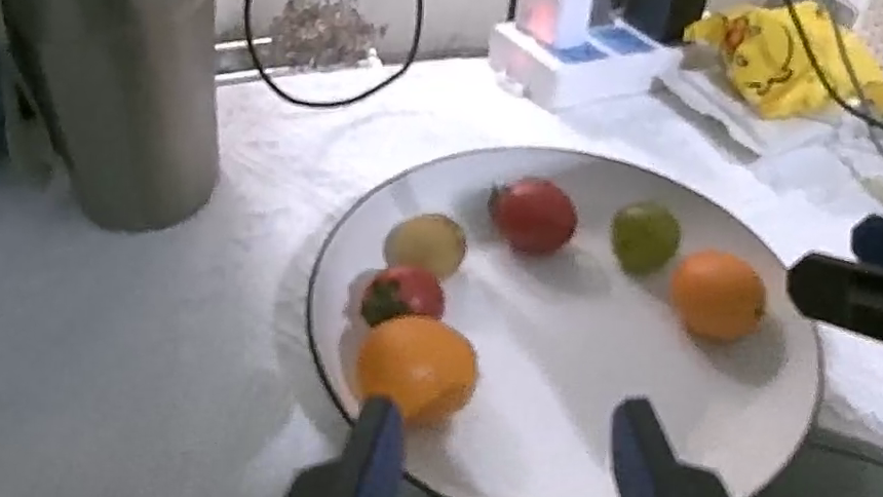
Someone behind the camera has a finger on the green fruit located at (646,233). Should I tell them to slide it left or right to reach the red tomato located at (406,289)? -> left
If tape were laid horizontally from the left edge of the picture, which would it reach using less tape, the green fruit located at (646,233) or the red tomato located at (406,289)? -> the red tomato
